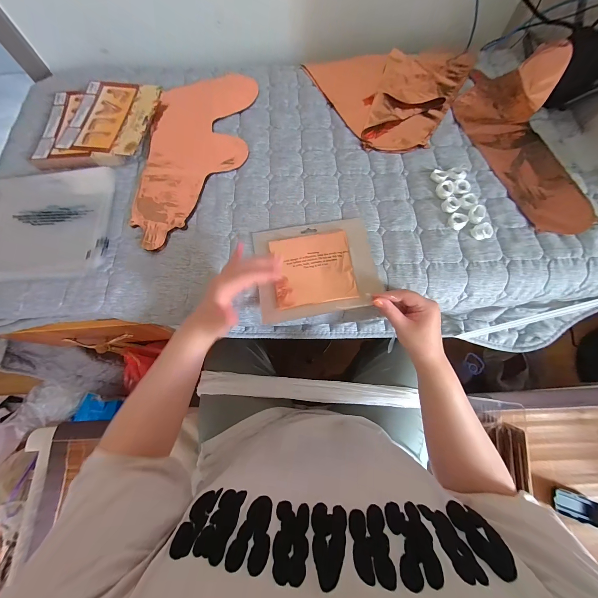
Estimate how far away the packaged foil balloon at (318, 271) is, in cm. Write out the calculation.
Endpoints: (258, 289), (377, 270)
Actual size ≈ 19.9 cm
Apparent size = √((377 - 258)² + (289 - 270)²) = 121 px
Focal length ≈ 250 px
Distance = focal length · actual size / apparent size = 250 · 19.9 / 121 = 41.1 cm
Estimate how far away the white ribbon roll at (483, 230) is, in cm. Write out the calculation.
Endpoints: (470, 231), (493, 231)
Actual size ≈ 4.0 cm
Apparent size = 493 - 470 = 23 px
Distance = focal length · actual size / apparent size = 250 · 4.0 / 23 = 43.5 cm
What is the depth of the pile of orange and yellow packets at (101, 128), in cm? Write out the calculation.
Endpoints: (33, 164), (161, 88)
Actual size ≈ 30.4 cm
Apparent size = √((161 - 33)² + (164 - 88)²) = 149 px
Distance = focal length · actual size / apparent size = 250 · 30.4 / 149 = 51.0 cm
